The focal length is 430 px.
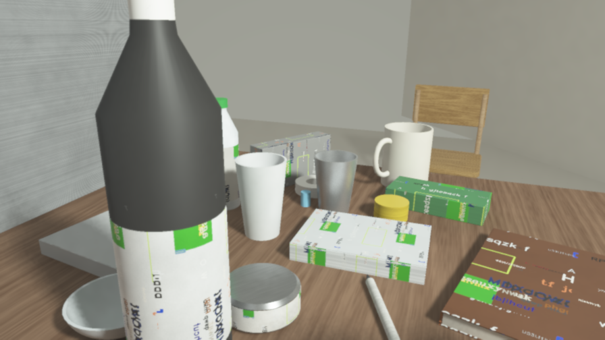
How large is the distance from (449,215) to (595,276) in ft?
0.727

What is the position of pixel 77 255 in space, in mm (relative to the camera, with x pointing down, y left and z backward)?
(105, 277, -535)

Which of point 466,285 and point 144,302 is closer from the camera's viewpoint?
point 144,302

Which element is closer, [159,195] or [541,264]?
[159,195]

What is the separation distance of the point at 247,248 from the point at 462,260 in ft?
0.945

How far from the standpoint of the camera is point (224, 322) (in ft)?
1.184

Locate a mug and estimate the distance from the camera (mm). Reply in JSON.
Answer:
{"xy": [404, 152], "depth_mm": 790}

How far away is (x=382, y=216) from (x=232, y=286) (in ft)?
1.001

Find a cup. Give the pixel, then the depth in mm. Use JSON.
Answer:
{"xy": [261, 193], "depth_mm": 588}

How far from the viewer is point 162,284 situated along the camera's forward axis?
1.034 ft

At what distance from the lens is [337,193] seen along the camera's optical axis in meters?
0.684

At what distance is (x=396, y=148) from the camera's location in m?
0.795

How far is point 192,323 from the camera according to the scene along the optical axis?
333mm

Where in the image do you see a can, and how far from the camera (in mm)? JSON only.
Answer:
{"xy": [263, 297], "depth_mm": 432}

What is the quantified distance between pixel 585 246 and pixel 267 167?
1.518 ft

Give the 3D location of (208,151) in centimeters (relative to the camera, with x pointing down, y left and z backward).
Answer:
(-1.3, 6.6, -30.7)

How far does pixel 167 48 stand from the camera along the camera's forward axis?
29.0 cm

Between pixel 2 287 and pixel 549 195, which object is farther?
pixel 549 195

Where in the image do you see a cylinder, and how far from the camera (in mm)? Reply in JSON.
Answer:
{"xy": [391, 208], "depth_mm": 667}

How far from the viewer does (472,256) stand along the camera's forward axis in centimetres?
58.6

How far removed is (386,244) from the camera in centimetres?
56.2
